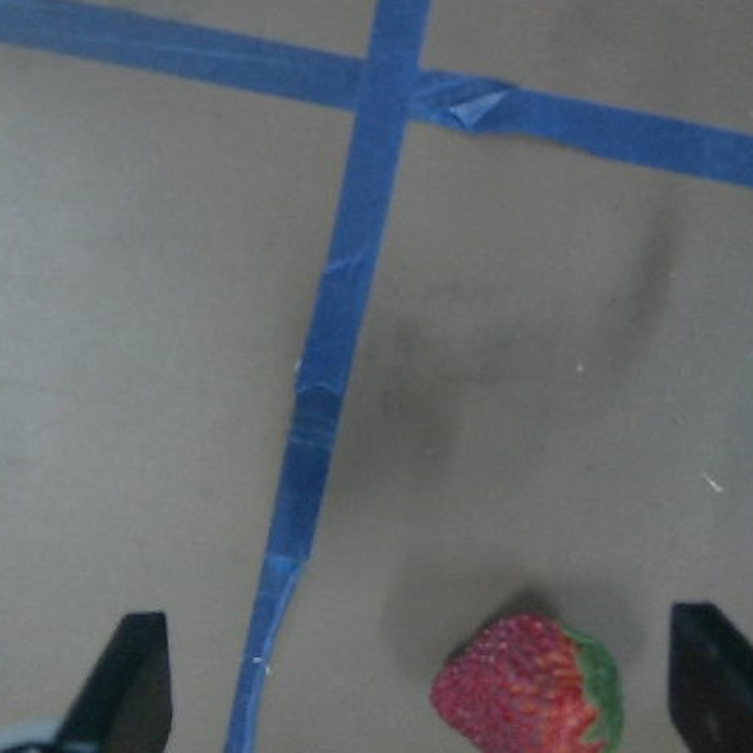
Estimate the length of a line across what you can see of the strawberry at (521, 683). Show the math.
Actual size: about 3.8 cm
Endpoints: (434, 683), (617, 683)
Size in pixels = 617 - 434 = 183 px
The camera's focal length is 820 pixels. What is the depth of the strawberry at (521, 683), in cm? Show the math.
Distance = focal length * actual size / size in pixels = 820 * 3.8 / 183 = 17.0 cm
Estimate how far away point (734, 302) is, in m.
0.171
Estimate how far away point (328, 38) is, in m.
0.157
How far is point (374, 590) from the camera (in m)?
0.184
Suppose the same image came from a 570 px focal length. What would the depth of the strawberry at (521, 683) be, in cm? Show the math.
Distance = focal length * actual size / size in pixels = 570 * 3.8 / 183 = 11.8 cm
